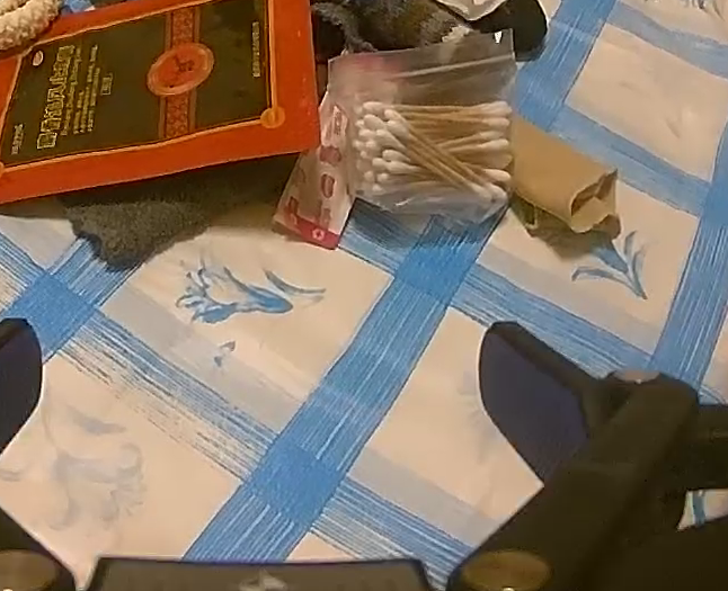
<question>which is nearer, the spot at (476,524) or the spot at (716,90)
[A] the spot at (716,90)
[B] the spot at (476,524)</question>
<answer>B</answer>
<question>Can you measure the spot at (273,106) to the spot at (615,508)?
[A] 10.8 inches
[B] 1.4 inches
[C] 2.7 inches
[D] 5.4 inches</question>
<answer>A</answer>
<question>Find the distance between the spot at (163,502) and the camera.
[A] 24.6 inches
[B] 11.7 inches</question>
<answer>B</answer>
<question>Depth estimate for the spot at (615,508), please.
[A] 2.0 inches
[B] 3.0 inches
[C] 4.5 inches</question>
<answer>B</answer>
